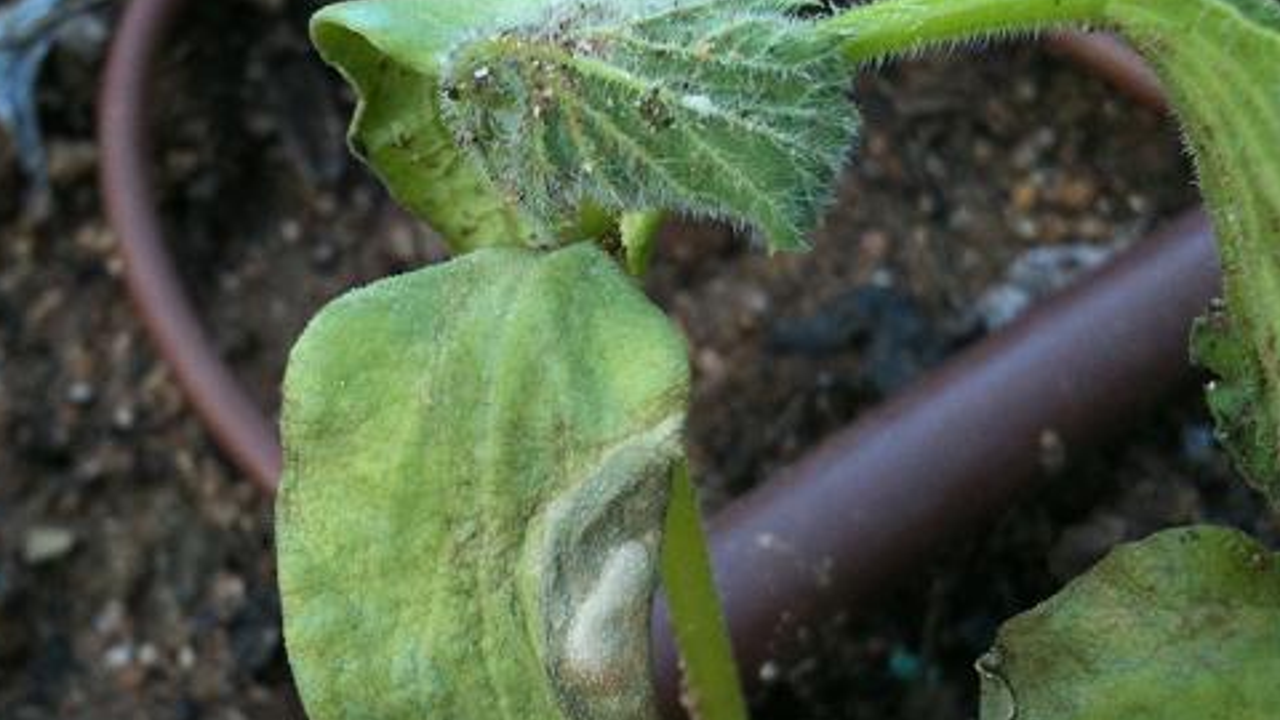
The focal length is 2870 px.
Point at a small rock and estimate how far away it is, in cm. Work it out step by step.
Pixel: (1036, 281)
Opposite edges: (974, 316), (1116, 246)
Span in pixels = √((1116 - 974)² + (316 - 246)²) = 158 px
True span ≈ 1.8 cm
Distance = focal length × true span / span in pixels = 2870 × 1.8 / 158 = 32.7 cm
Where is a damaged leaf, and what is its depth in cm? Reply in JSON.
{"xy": [486, 553], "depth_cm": 19.8}
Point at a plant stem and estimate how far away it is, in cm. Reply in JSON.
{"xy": [721, 694], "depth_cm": 24.4}
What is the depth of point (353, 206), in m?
0.349
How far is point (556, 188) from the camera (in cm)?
20.4
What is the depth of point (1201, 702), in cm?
20.1
